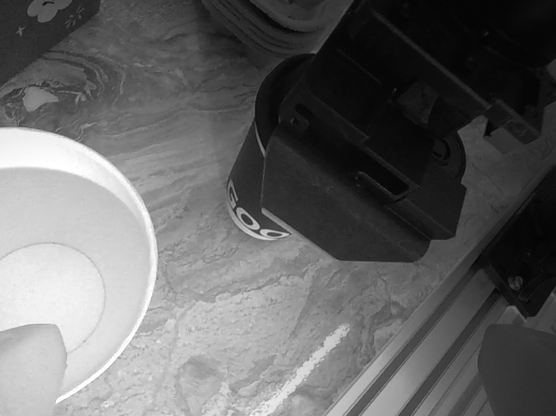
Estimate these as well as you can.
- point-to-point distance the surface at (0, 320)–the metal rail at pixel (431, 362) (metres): 0.299
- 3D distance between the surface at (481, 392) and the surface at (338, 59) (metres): 0.333
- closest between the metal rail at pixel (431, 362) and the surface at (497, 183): metal rail at pixel (431, 362)
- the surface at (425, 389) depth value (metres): 0.328
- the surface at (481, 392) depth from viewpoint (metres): 0.345
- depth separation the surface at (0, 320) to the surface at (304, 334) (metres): 0.095
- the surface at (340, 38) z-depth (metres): 0.114
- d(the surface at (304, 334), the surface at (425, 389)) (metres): 0.110
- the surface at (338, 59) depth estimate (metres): 0.115
